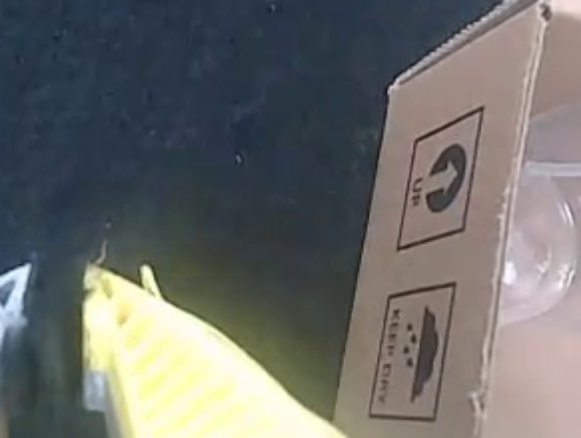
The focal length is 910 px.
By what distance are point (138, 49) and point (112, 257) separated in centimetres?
4.4

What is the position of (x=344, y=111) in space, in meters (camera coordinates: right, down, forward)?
(0.011, -0.023, 0.198)

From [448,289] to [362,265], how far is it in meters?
0.034

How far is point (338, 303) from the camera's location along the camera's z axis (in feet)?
0.622

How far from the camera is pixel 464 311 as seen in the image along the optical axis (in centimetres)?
15.4

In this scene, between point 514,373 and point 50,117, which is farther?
point 514,373

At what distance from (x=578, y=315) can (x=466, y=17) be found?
0.071 m

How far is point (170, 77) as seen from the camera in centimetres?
18.4

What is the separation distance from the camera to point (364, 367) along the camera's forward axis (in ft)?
0.590

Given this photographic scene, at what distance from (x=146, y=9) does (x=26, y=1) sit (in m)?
0.025

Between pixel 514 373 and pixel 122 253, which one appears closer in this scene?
pixel 122 253

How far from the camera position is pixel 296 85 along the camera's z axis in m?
0.195

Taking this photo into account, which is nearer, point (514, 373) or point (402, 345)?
point (402, 345)

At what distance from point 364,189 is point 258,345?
0.041 meters

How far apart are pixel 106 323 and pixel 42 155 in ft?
0.198

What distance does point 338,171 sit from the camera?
0.639 feet

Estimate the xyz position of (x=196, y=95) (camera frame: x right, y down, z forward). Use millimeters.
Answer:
(-19, -25, 185)

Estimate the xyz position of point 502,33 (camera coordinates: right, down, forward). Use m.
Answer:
(0.036, -0.032, 0.165)

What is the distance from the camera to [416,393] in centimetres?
16.1

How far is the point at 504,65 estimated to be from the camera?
16.2 cm

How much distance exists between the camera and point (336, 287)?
0.623 feet
